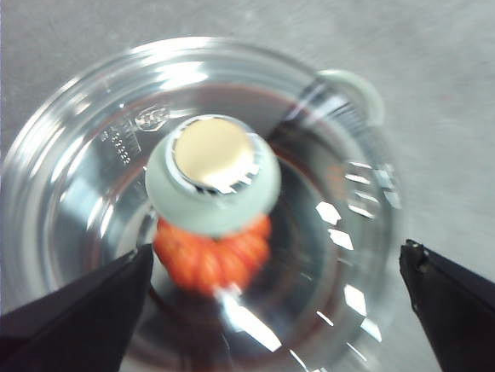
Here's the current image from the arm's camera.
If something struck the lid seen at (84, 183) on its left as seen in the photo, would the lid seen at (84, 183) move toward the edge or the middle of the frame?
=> the middle
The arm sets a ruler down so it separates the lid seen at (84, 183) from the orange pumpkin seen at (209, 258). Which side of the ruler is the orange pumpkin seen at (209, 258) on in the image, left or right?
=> right
